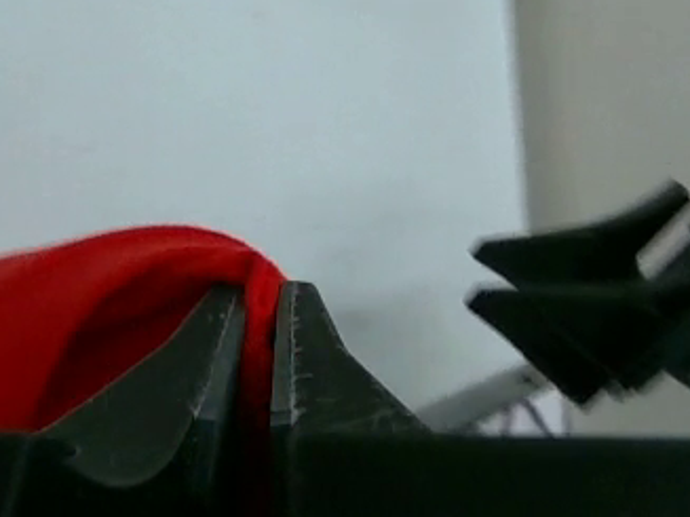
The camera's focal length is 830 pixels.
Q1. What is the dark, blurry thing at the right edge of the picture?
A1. It looks like another black gripper with pointed jaws.

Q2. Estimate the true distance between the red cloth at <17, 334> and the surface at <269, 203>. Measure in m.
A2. 0.411 meters

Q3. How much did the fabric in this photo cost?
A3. Can't tell from the photo.

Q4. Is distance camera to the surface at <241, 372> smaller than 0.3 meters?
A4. Yes

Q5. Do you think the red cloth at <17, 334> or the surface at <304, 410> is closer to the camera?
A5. The surface at <304, 410>

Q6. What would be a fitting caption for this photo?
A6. Robot gripper pinching a red cloth

